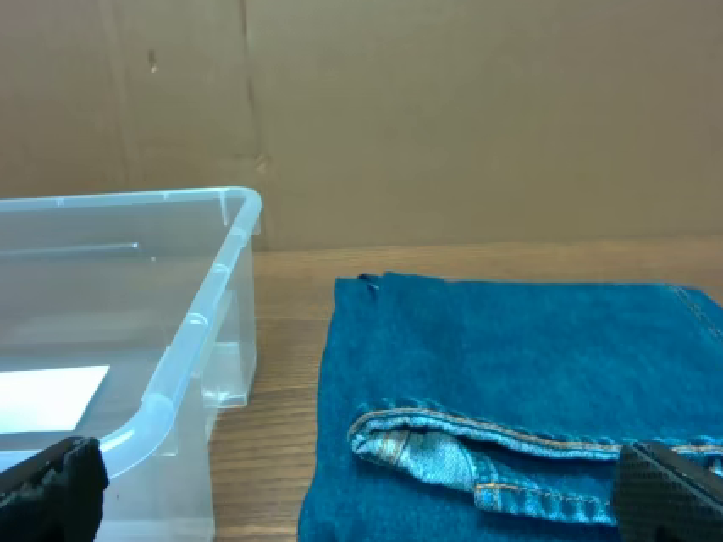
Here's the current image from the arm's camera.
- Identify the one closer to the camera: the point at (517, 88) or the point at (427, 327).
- The point at (427, 327) is closer to the camera.
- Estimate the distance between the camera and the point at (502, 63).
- 0.567 metres.
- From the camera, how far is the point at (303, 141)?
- It's about 0.597 metres away.
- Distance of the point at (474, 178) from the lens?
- Depth: 0.614 metres.
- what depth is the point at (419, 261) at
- 0.598 metres from the camera.
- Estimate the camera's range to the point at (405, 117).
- 0.588 metres from the camera.
